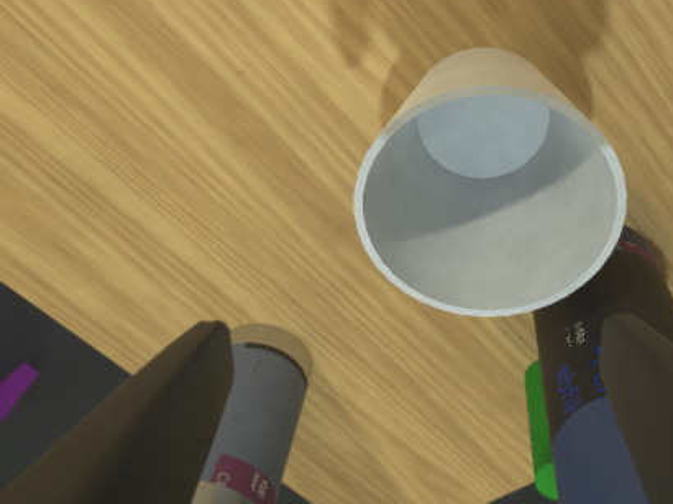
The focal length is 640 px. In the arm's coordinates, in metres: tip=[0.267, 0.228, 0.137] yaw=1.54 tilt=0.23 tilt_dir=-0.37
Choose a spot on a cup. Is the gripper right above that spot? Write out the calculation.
Cup: at (489, 189)
Going straight down, the gripper lands at: (442, 77)
Error right in the image ≈ 0.021 m
Error up in the image ≈ -0.056 m
Image right, in the arm's axes = (cos(yaw), sin(yaw)) = (cos(1.54), sin(1.54)) = (0.031, 1.000)
Image up, in the arm's axes = (-sin(yaw), cos(yaw)) = (-1.000, 0.031)
Move = error right × image right + error up × image up = 0.021 × (0.031, 1.000) + (-0.056) × (-1.000, 0.031) = (0.057, 0.019) m
Target = tip + move = (0.267, 0.228) + (0.057, 0.019) = (0.324, 0.247) m
Length of the move = √(0.057² + 0.019²) = 0.060 m
Lined up (within 0.02 m)? 0.060 ≥ 0.02, so no
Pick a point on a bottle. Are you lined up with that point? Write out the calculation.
Bottle: at (575, 373)
Going straight down, the gripper lands at: (442, 77)
Error right in the image ≈ 0.051 m
Error up in the image ≈ -0.088 m
Image right, in the arm's axes = (cos(yaw), sin(yaw)) = (cos(1.54), sin(1.54)) = (0.031, 1.000)
Image up, in the arm's axes = (-sin(yaw), cos(yaw)) = (-1.000, 0.031)
Move = error right × image right + error up × image up = 0.051 × (0.031, 1.000) + (-0.088) × (-1.000, 0.031) = (0.090, 0.048) m
Target = tip + move = (0.267, 0.228) + (0.090, 0.048) = (0.357, 0.276) m
Length of the move = √(0.090² + 0.048²) = 0.102 m
Lined up (within 0.02 m)? 0.102 ≥ 0.02, so no
